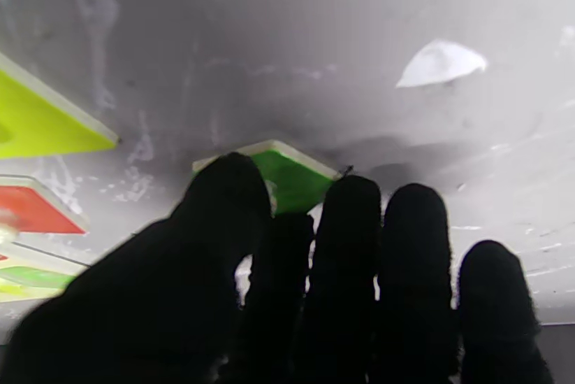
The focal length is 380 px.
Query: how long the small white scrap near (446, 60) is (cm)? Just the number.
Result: 1.4
